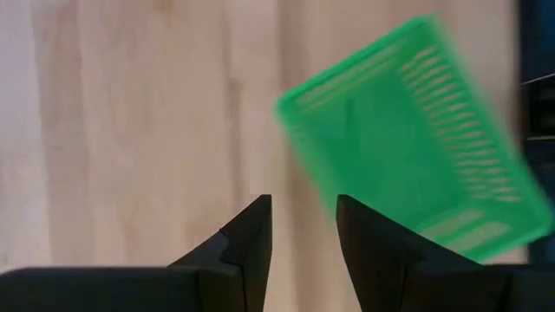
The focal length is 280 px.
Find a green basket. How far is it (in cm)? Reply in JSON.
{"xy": [401, 144], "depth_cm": 22.6}
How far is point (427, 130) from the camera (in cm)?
22.3
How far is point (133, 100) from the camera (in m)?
0.253
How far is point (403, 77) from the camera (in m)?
0.223
